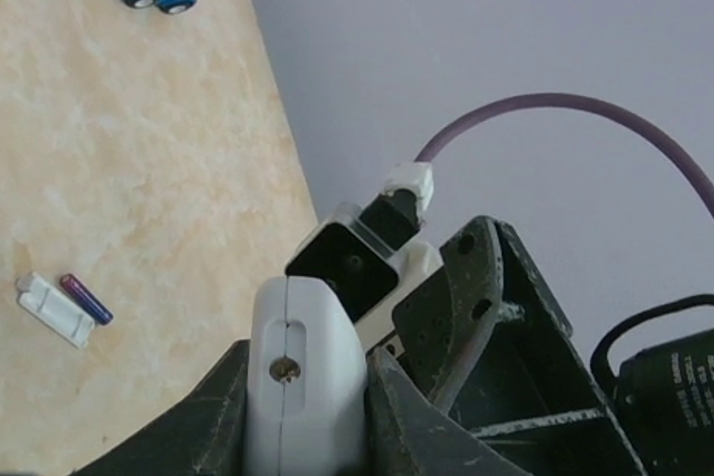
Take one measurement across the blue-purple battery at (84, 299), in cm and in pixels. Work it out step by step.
Real span: about 4.5 cm
Edges: (61, 276), (108, 323)
Span in pixels = sqrt((108 - 61)^2 + (323 - 276)^2) = 66 px
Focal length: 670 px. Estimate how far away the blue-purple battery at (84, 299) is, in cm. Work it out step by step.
Depth = focal length * real span / span in pixels = 670 * 4.5 / 66 = 45.7 cm
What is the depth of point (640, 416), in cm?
25.7
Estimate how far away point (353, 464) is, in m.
0.108
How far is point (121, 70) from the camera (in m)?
0.532
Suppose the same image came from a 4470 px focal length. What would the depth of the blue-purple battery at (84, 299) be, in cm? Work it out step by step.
Depth = focal length * real span / span in pixels = 4470 * 4.5 / 66 = 304.8 cm
